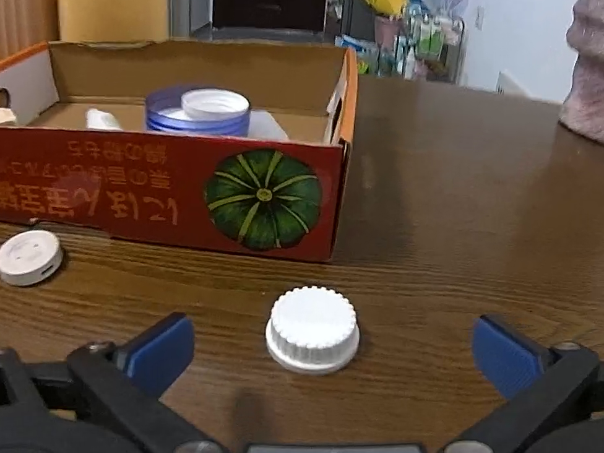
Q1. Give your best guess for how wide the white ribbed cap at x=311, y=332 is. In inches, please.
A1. Roughly 1.5 inches.

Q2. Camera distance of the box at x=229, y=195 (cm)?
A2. Its depth is about 22.6 centimetres.

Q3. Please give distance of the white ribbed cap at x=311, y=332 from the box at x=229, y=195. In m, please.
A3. Roughly 0.082 metres in a straight line.

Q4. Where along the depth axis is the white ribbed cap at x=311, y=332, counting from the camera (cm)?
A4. It's 18.6 centimetres away.

